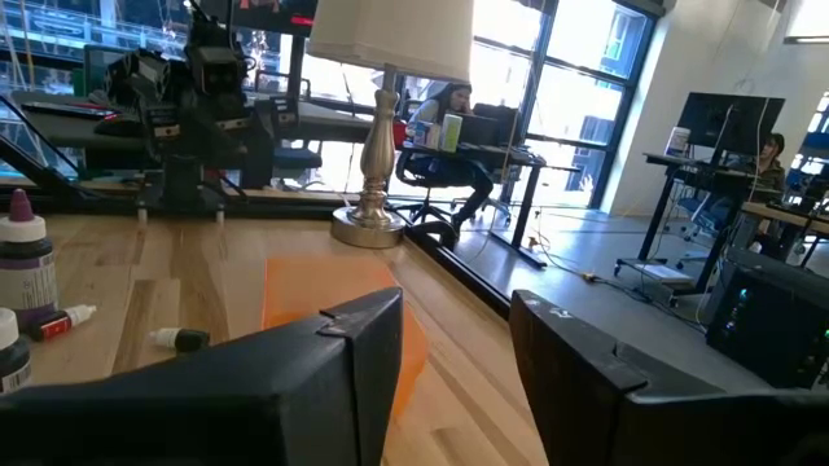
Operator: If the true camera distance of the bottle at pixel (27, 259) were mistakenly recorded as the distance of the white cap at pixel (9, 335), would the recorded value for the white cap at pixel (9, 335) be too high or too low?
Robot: Too high.
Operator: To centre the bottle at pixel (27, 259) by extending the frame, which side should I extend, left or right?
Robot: Left.
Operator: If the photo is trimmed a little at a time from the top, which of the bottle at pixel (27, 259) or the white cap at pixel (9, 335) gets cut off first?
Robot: The bottle.
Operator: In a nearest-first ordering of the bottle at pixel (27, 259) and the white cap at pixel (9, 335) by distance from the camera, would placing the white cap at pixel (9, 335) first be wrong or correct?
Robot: Correct.
